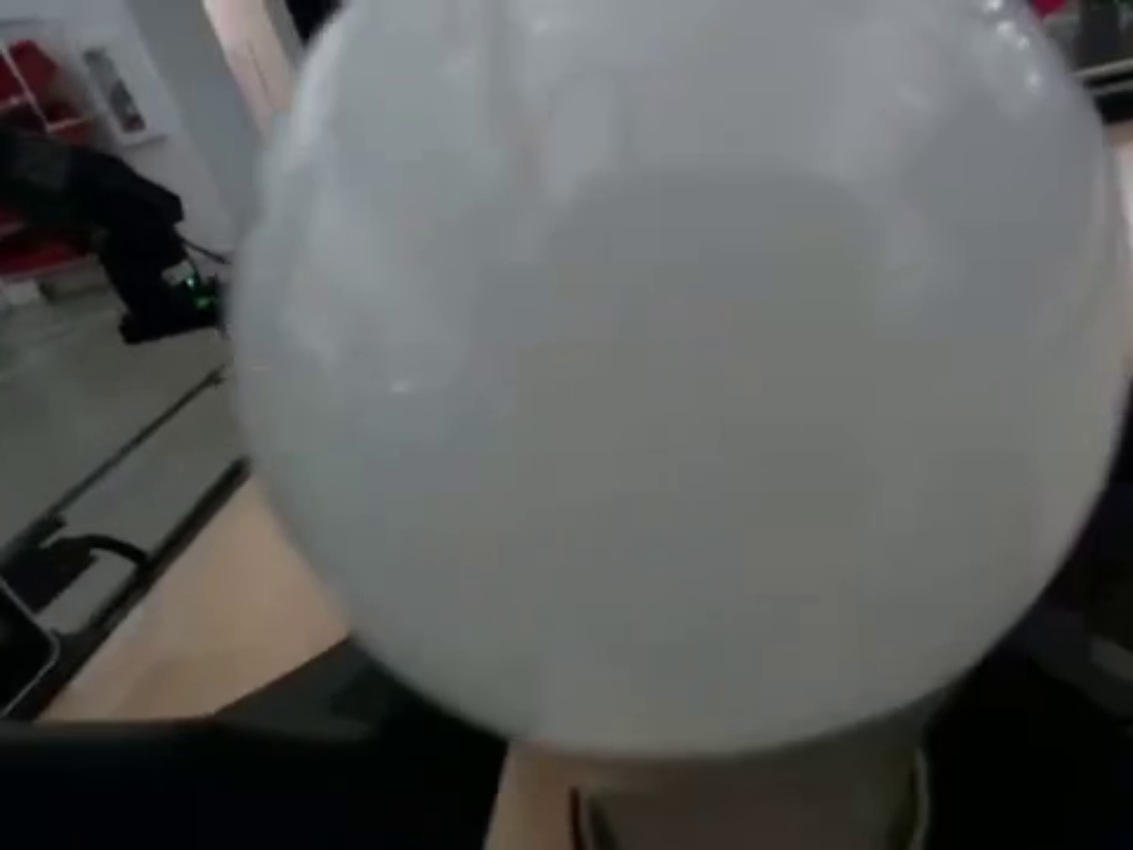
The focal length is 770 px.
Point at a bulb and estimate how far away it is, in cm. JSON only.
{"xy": [683, 293], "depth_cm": 4.9}
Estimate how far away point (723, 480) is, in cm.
5.0
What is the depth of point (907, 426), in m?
0.049
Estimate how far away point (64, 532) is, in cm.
29.5
